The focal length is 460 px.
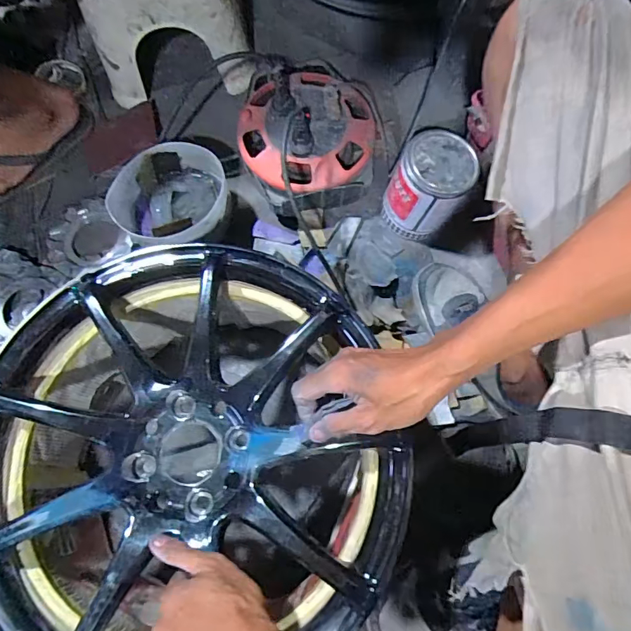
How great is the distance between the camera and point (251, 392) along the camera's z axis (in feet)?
1.562

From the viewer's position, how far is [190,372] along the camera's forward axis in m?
0.481

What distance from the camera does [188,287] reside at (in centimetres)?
53.2

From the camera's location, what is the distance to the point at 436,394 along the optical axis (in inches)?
14.38

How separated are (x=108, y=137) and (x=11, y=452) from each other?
503 mm

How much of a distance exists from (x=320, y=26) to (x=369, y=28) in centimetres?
8.8

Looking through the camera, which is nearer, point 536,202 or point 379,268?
point 536,202

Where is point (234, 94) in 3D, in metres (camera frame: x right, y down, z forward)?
(-0.138, -0.373, 0.782)

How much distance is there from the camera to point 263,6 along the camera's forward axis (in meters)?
0.811

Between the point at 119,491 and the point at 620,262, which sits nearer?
the point at 620,262

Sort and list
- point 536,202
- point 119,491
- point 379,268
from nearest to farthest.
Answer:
point 536,202 < point 119,491 < point 379,268

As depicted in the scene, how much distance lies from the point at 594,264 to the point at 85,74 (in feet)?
2.733

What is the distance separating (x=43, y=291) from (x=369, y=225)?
49.8cm

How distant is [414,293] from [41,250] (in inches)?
22.17

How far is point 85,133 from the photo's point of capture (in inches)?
28.99

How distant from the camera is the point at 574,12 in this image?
35.3cm

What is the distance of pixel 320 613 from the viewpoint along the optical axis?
42.7 centimetres

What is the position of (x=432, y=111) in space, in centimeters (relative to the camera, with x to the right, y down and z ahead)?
(17.4, -30.3, 68.7)

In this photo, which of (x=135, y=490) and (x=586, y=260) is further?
(x=135, y=490)

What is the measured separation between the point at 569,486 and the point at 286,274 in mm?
322

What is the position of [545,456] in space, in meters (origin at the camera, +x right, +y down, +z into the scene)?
(0.181, 0.111, 0.363)

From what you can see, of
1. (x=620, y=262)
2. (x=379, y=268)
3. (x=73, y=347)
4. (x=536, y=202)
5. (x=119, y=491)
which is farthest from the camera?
(x=379, y=268)

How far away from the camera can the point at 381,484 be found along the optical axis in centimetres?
45.8
